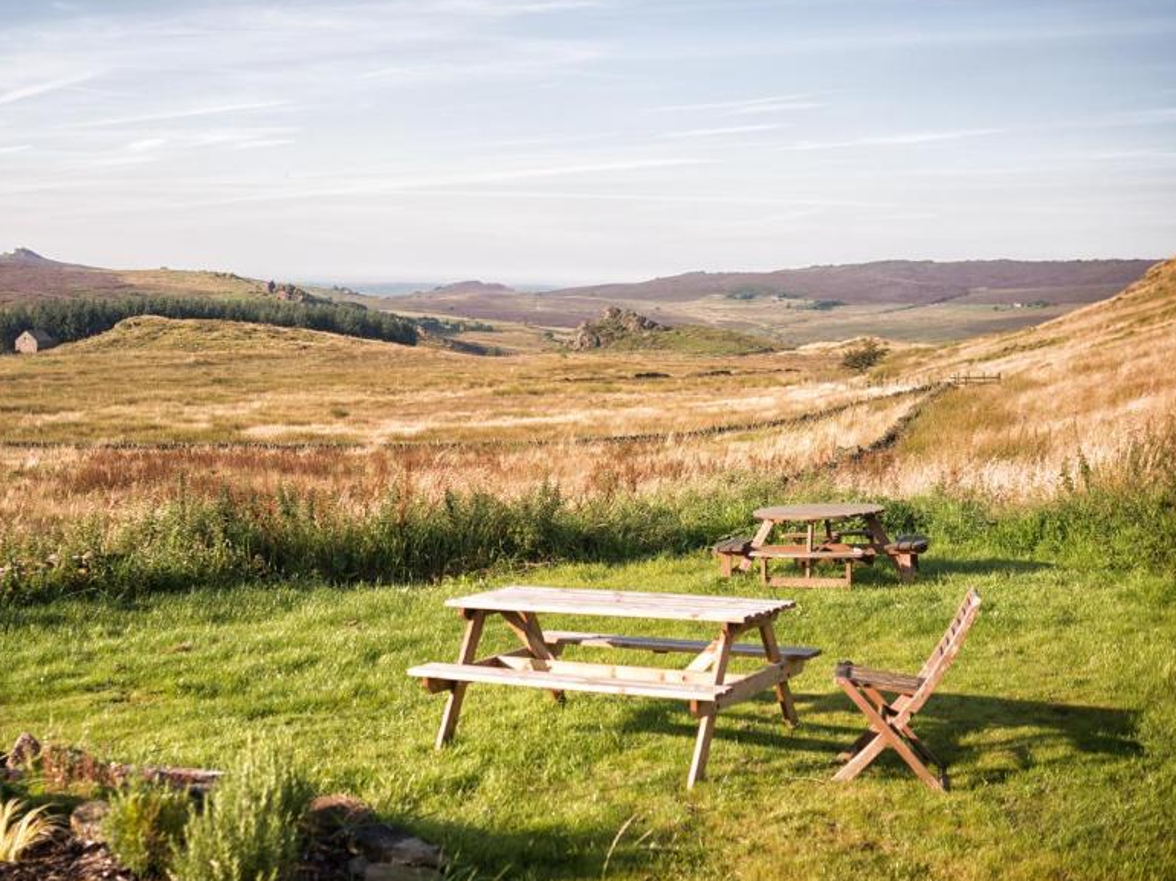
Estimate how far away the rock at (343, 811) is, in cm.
586.5
